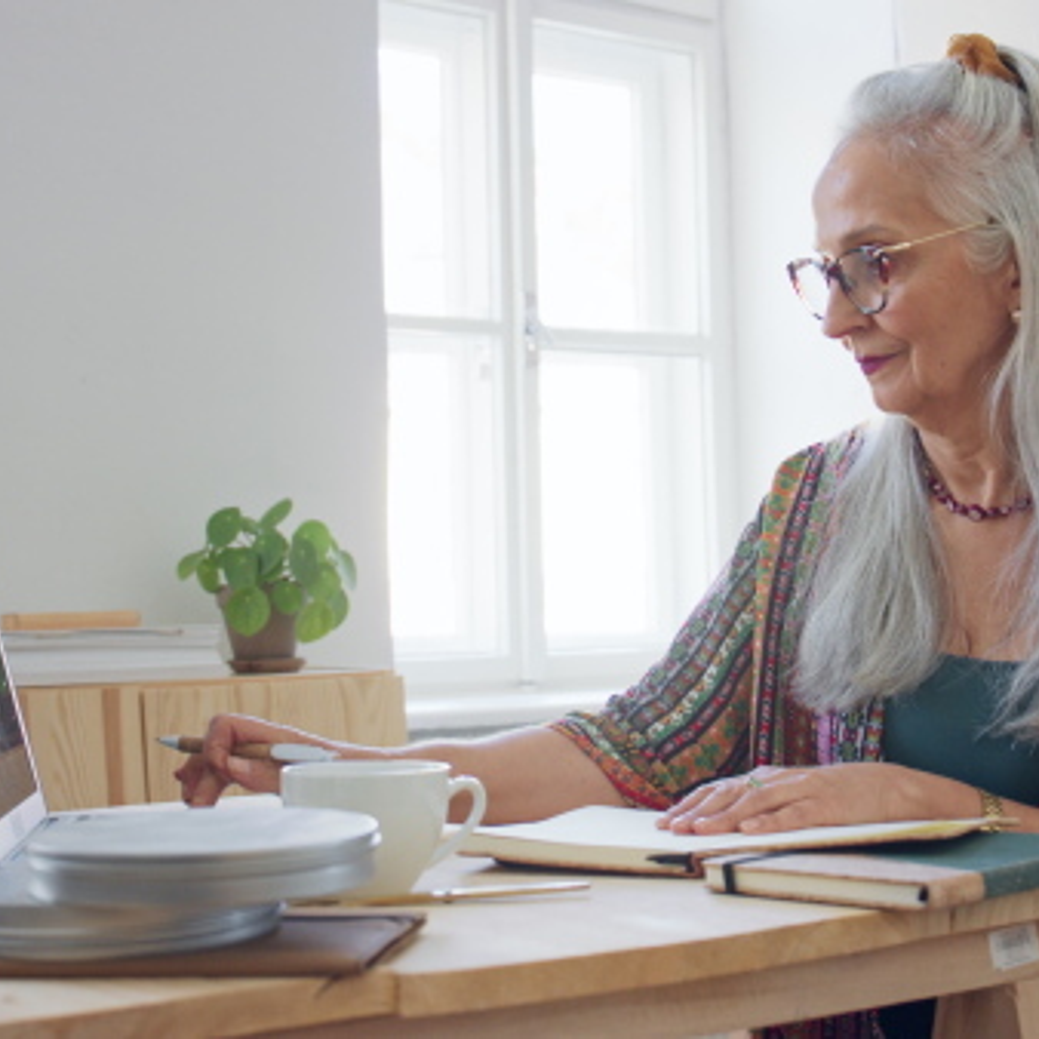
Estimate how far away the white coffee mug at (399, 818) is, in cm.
107.3
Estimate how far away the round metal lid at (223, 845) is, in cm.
83.7
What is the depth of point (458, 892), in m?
1.062
